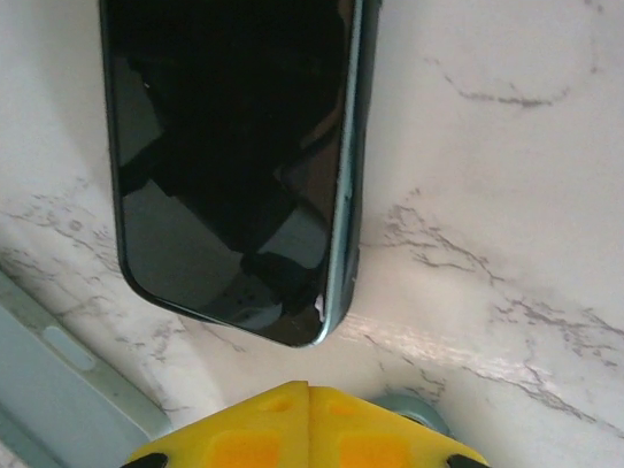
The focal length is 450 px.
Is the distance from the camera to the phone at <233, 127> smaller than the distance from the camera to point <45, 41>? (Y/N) Y
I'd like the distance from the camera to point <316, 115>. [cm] 9.9 cm
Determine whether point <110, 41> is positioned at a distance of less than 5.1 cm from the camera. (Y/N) N
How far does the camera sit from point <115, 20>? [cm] 11.1 cm
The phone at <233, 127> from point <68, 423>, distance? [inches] 6.1 in
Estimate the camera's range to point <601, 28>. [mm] 91 mm
